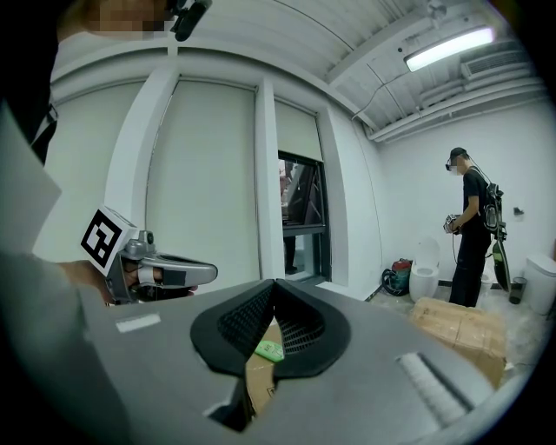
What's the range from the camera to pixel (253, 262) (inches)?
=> 37.7
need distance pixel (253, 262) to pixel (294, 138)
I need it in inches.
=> 50.2
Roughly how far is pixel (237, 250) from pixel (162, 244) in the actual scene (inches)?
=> 20.6
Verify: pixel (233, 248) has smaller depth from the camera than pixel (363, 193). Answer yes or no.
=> Yes.
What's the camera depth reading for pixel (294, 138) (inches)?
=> 49.8
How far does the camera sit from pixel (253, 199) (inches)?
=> 39.3
